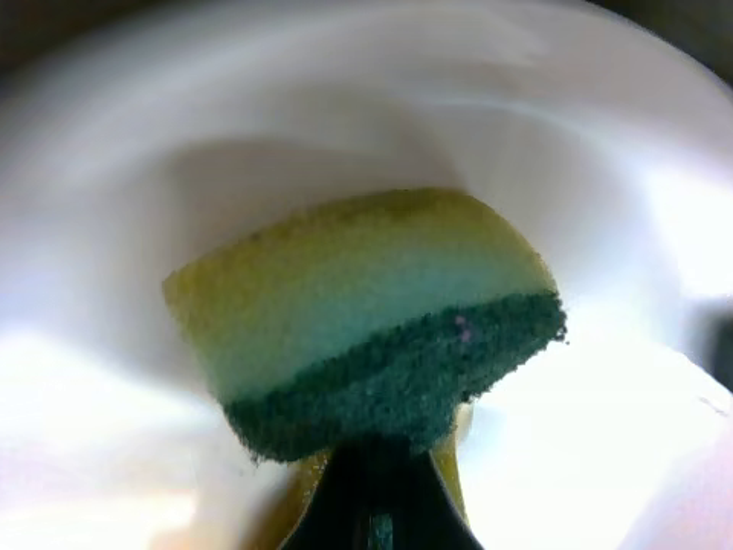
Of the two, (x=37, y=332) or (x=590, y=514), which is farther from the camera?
(x=590, y=514)

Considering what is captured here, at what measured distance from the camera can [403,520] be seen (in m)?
0.06

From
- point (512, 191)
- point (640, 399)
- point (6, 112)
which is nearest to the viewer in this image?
point (6, 112)

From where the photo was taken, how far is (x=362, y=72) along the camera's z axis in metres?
0.08

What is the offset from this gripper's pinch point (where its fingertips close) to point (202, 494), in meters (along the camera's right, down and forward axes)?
(-0.037, 0.011, 0.008)

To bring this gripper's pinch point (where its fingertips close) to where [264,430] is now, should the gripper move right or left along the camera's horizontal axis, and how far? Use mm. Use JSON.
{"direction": "left", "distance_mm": 20}

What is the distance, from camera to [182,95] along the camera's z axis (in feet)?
0.24

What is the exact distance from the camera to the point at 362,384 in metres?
0.08

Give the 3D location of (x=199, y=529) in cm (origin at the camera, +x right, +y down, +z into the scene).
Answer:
(-3.5, 5.4, 10.6)

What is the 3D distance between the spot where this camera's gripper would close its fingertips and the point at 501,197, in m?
0.05

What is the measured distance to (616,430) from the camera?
0.13 meters

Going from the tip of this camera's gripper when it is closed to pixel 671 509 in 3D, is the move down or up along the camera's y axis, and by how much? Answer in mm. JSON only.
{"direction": "down", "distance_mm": 39}

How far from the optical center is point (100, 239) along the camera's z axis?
0.267 feet

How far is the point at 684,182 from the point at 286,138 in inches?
3.41

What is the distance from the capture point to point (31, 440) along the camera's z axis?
91mm

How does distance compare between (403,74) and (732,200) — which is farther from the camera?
(732,200)

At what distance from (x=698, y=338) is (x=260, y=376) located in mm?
109

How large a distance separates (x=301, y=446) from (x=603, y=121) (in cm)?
8.4

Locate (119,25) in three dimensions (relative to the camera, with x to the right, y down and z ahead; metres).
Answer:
(-0.035, -0.036, 0.071)

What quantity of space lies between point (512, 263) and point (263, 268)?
0.150 ft

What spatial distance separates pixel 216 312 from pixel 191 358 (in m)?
0.01

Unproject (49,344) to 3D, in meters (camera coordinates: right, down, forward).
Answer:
(-0.054, 0.012, 0.086)

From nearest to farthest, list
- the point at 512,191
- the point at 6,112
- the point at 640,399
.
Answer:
the point at 6,112 → the point at 512,191 → the point at 640,399

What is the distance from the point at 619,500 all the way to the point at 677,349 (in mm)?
51

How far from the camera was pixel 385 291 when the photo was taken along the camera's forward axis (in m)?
0.09

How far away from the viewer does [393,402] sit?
0.09 m

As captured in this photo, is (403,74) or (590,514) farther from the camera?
(590,514)
